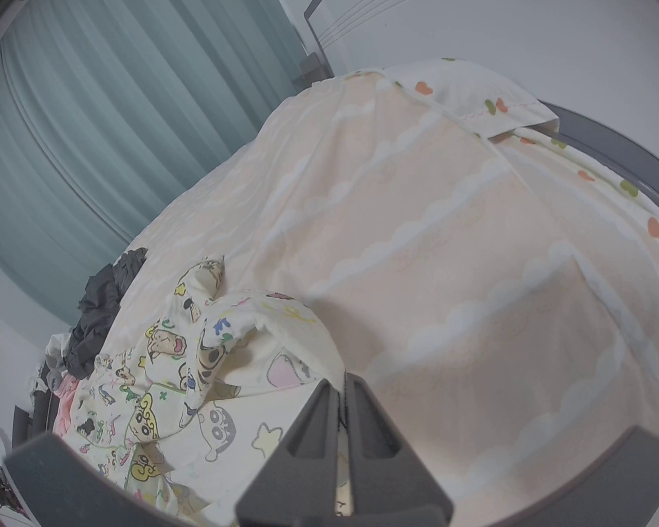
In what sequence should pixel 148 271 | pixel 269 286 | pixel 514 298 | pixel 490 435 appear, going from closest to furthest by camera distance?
pixel 490 435
pixel 514 298
pixel 269 286
pixel 148 271

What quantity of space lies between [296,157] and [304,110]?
0.308ft

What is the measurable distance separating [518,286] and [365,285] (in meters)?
0.101

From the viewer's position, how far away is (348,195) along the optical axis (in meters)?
0.188

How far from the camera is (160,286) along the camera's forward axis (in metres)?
0.349

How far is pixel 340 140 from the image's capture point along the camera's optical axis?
19.9 centimetres

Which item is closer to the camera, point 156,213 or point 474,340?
point 474,340

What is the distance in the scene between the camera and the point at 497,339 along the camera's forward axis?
92 millimetres

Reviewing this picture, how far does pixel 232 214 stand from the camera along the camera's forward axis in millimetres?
365

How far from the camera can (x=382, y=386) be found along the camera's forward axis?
0.107m

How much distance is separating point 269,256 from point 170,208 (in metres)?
1.073

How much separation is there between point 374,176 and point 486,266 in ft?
0.389

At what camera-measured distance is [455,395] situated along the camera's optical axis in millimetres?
88

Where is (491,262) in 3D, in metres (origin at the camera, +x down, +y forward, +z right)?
(-0.001, 0.112, 0.102)

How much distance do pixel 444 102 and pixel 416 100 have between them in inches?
2.85

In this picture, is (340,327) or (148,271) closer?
(340,327)

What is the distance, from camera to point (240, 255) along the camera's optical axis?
24.7 centimetres

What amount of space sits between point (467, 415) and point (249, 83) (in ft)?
5.244

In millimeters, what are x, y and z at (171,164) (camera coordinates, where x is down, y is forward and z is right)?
(-629, 1088, -1010)

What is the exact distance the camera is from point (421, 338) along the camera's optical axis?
0.113m

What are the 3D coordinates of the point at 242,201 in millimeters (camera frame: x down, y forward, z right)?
(-116, 373, -163)

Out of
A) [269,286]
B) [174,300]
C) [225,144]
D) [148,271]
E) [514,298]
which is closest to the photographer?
[514,298]

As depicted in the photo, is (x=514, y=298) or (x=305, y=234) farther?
(x=305, y=234)
